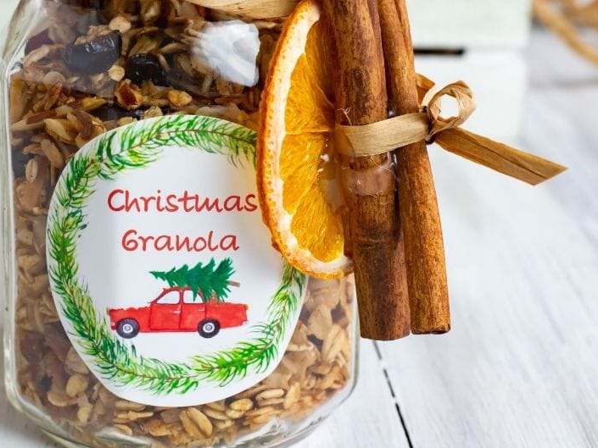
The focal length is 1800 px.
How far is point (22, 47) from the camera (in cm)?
40.5
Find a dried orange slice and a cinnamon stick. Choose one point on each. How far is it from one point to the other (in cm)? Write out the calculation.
Dried orange slice: pixel (302, 151), depth ≈ 39.2 cm
Cinnamon stick: pixel (366, 170), depth ≈ 39.3 cm
Gap across the image ≈ 1.5 cm
Depth gap = 39.3 − 39.2 = 0.1 cm
Total distance = √(gap across the image² + depth gap²) = √(1.5² + 0.1²) = 1.5 cm
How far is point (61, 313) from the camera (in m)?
0.402
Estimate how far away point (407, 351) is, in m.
0.470
